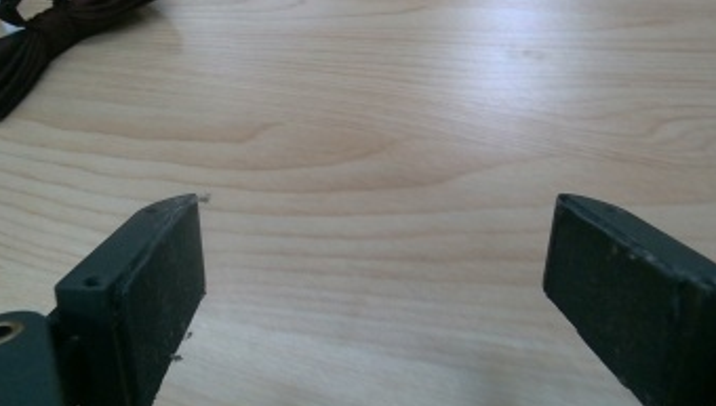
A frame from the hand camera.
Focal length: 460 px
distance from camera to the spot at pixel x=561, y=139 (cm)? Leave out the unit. 17.2
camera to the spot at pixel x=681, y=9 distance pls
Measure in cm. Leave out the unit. 21.5
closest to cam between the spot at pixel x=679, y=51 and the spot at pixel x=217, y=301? spot at pixel x=217, y=301
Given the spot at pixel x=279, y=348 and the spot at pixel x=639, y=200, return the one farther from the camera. spot at pixel x=639, y=200
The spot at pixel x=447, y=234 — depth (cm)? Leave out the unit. 15.1
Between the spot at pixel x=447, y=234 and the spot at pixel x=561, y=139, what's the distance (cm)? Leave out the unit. 6.1
